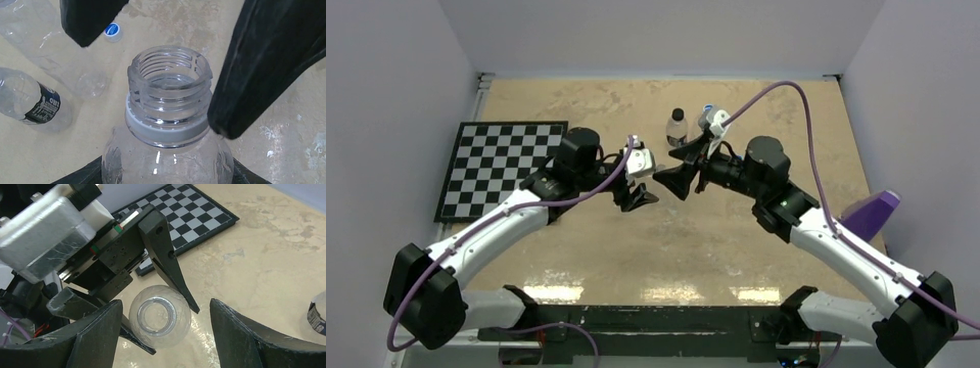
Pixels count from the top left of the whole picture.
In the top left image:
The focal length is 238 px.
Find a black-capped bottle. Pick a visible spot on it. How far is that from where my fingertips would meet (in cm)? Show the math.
Where the fingertips would meet: pixel (169, 156), depth ≈ 14.8 cm
Black-capped bottle: pixel (26, 99), depth ≈ 28.8 cm
Ahead = object depth - fingertip depth = 28.8 - 14.8 = 14.0 cm
Right of the fingertips ≈ -18.2 cm
Down from the fingertips ≈ -4.6 cm
Total distance = sqrt(ahead^2 + right^2 + down^2) = sqrt(14.0^2 + (-18.2)^2 + (-4.6)^2) = 23.4 cm
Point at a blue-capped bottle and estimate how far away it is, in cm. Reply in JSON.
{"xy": [26, 18], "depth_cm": 23.7}
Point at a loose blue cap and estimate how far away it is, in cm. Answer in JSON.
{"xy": [112, 30], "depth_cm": 41.4}
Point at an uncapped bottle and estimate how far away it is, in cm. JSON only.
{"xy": [166, 182], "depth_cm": 8.2}
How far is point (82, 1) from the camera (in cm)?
8.5
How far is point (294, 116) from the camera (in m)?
0.34
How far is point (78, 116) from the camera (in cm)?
38.0
